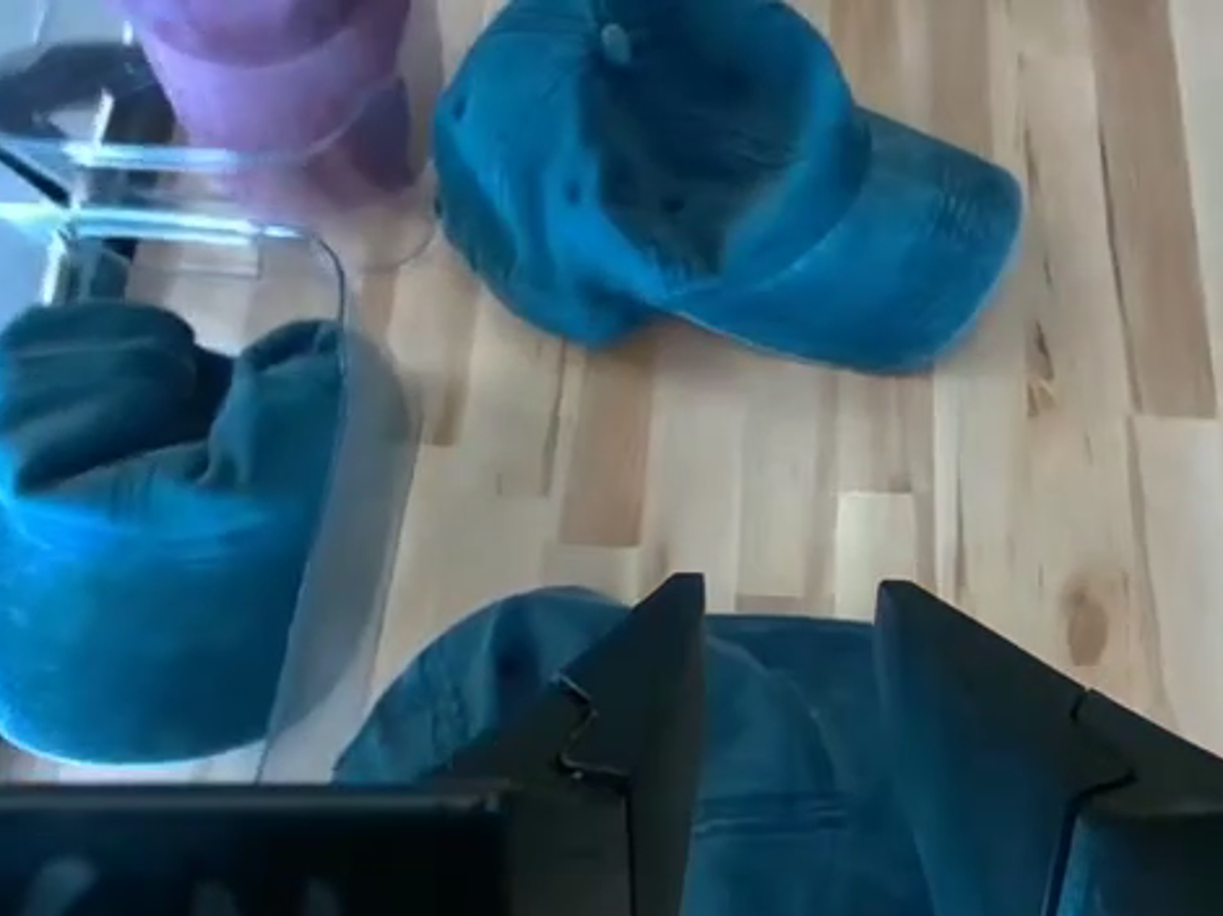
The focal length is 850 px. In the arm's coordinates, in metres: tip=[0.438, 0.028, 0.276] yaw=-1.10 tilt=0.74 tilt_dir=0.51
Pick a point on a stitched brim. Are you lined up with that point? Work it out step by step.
Stitched brim: pixel (873, 303)
Going straight down, the gripper lands at: (785, 747)
Offset right in the image: about 0.045 m
Offset up in the image: about 0.192 m
Image right, in the arm's axes = (cos(yaw), sin(yaw)) = (cos(-1.10), sin(-1.10)) = (0.454, -0.891)
Image up, in the arm's axes = (-sin(yaw), cos(yaw)) = (0.891, 0.454)
Move = offset right * image right + offset up * image up = 0.045 * (0.454, -0.891) + 0.192 * (0.891, 0.454) = (0.192, 0.047) m
Goal = tip + move = (0.438, 0.028) + (0.192, 0.047) = (0.630, 0.075) m
Length of the move = sqrt(0.192^2 + 0.047^2) = 0.198 m
Lined up (within 0.02 m)? 0.198 >= 0.02, so no
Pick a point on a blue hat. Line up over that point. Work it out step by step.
Blue hat: pixel (677, 180)
Going straight down, the gripper lands at: (785, 747)
Offset right in the image: about -0.040 m
Offset up in the image: about 0.232 m
Image right, in the arm's axes = (cos(yaw), sin(yaw)) = (cos(-1.10), sin(-1.10)) = (0.454, -0.891)
Image up, in the arm's axes = (-sin(yaw), cos(yaw)) = (0.891, 0.454)
Move = offset right * image right + offset up * image up = -0.040 * (0.454, -0.891) + 0.232 * (0.891, 0.454) = (0.189, 0.141) m
Goal = tip + move = (0.438, 0.028) + (0.189, 0.141) = (0.627, 0.169) m
Length of the move = sqrt(0.189^2 + 0.141^2) = 0.236 m
Lined up to begin with (within 0.02 m)? 0.236 >= 0.02, so no
